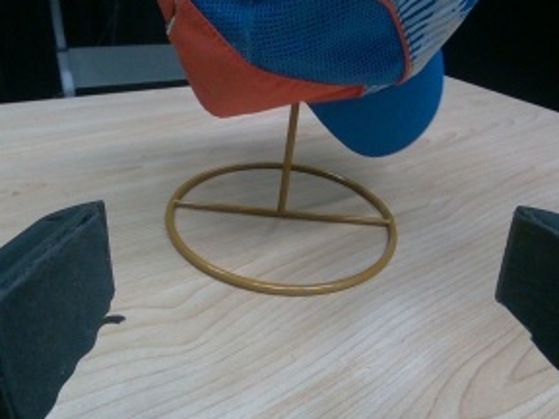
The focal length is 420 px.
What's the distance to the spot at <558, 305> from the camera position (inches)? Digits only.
3.1
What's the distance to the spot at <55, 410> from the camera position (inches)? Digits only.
6.5
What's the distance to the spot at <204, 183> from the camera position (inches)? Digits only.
13.0
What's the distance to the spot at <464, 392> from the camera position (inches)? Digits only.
7.6
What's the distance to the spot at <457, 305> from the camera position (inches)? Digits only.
9.5
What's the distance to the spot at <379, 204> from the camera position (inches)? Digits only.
12.6
